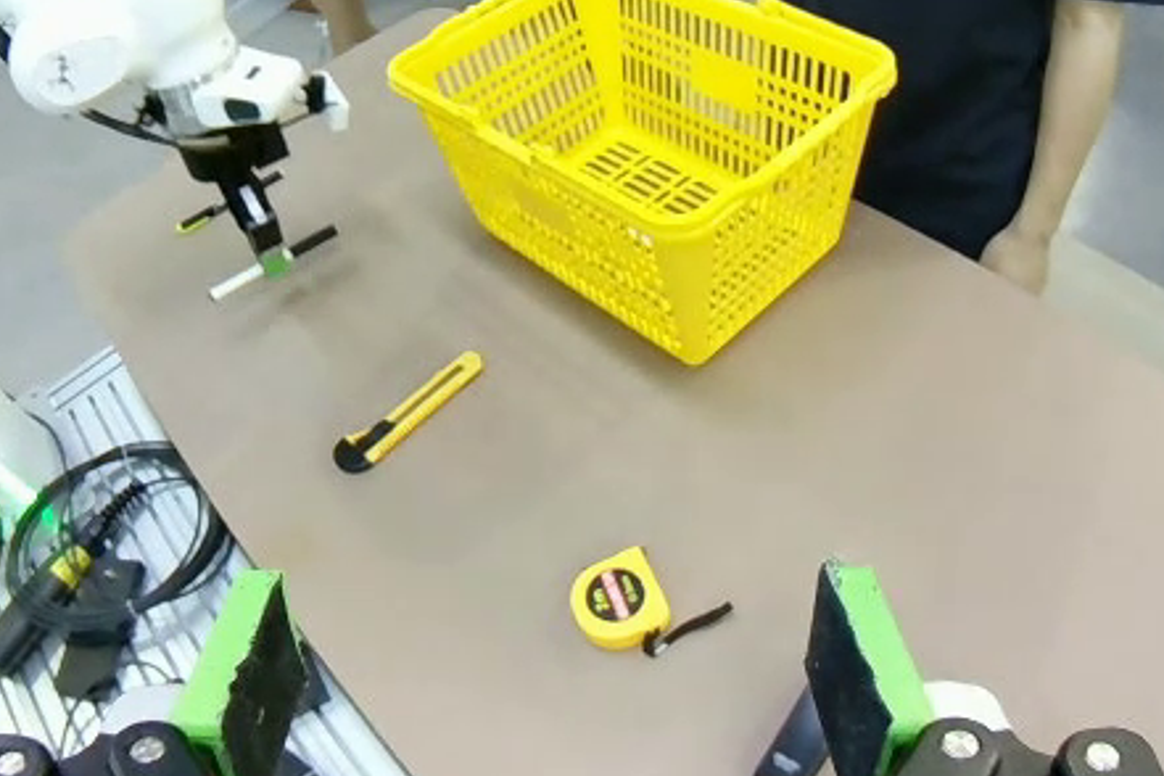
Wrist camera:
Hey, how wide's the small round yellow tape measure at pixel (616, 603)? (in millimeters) About 58 mm.
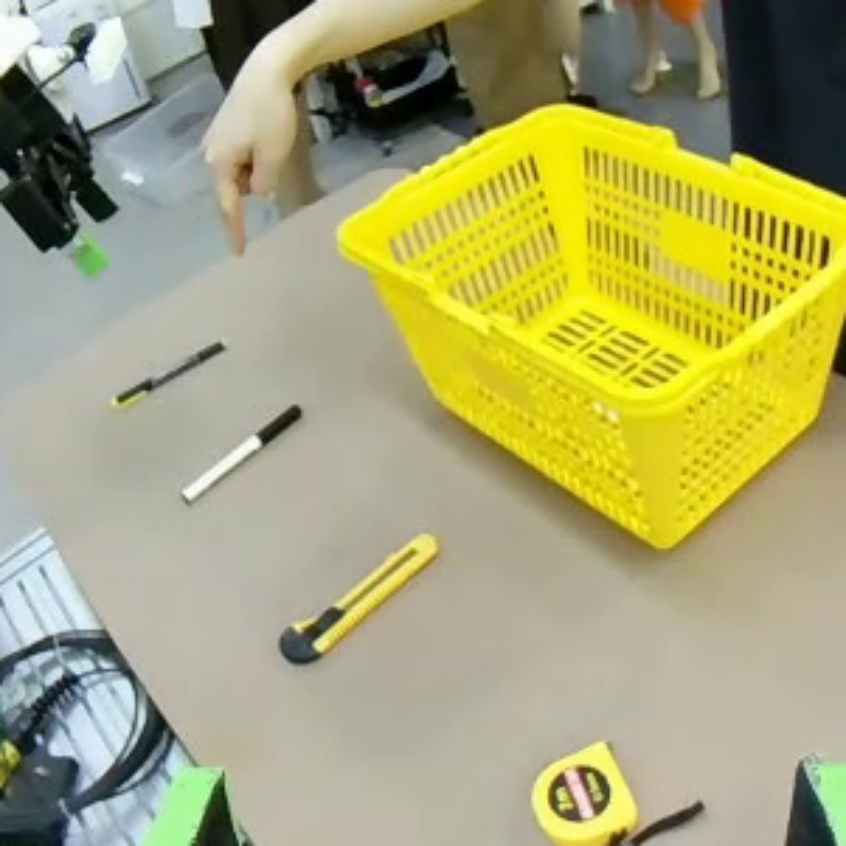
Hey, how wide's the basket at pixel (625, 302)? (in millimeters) About 371 mm.
